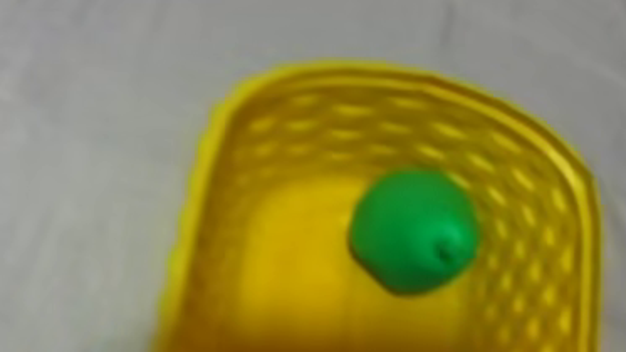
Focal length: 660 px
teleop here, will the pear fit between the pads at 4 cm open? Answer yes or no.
no
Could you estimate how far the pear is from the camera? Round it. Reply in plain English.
The pear is at a depth of 30 cm.
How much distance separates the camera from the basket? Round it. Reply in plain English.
The basket has a depth from the camera of 28 cm.
